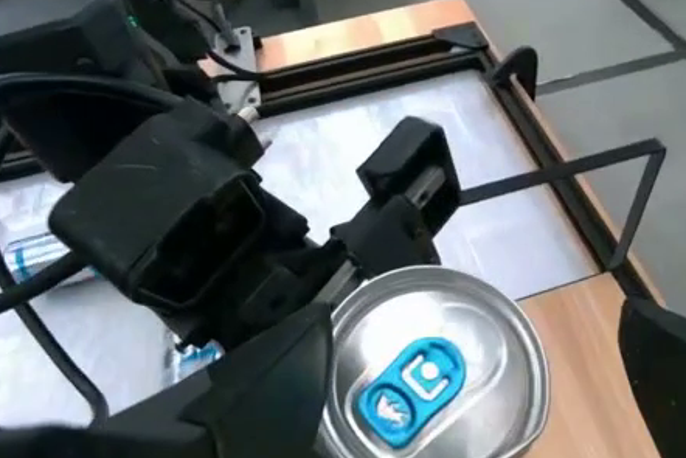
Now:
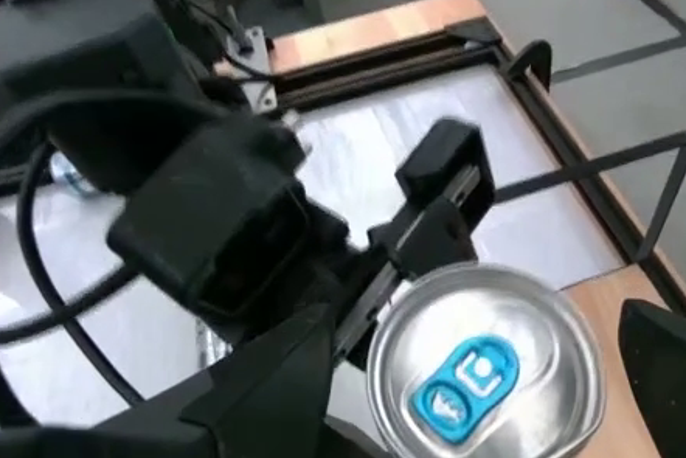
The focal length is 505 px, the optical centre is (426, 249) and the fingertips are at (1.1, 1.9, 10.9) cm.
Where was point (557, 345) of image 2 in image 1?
[505, 349]
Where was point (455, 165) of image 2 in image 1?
[418, 164]
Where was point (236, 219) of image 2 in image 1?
[183, 208]
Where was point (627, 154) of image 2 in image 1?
[594, 159]
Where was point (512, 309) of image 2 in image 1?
[462, 312]
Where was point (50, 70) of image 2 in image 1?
[0, 52]
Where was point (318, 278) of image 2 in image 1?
[273, 273]
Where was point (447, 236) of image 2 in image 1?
[405, 236]
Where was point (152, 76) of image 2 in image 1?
[108, 63]
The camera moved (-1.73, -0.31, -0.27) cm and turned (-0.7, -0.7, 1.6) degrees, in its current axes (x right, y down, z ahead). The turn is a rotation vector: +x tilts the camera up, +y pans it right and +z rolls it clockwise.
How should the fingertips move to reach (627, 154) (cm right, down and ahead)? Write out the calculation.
Match in image 1: (594, 159)
Lens distortion: small
Corrected for the turn = (594, 159) rotated by (0.7, 0.7, -1.6) degrees = (599, 147)
Disparity in x = 599 - 627 = -28 px
Pixels from centre = 599 - 426 = 173 px
Depth = (focal length × move right - pixels from centre × move ahead) / disparity = (505 × (-1.73) - 173 × (-0.27)) / (-28) = (-873.65 - (-46.71)) / (-28) = -826.94 / (-28) = 29.5 cm
Right of the camera = (x - centre x) × depth / focal length = (627 - 426) × 29.5 / 505 = 11.7 cm
Down from the camera = (y - centre y) × depth / focal length = (154 - 249) × 29.5 / 505 = -5.5 cm
Offset = (right, down, depth) - fingertips = (11.7, -5.5, 29.5) - (1.1, 1.9, 10.9) = (10.6, -7.4, 18.6) cm
Would closing now pinch that exact spot? no
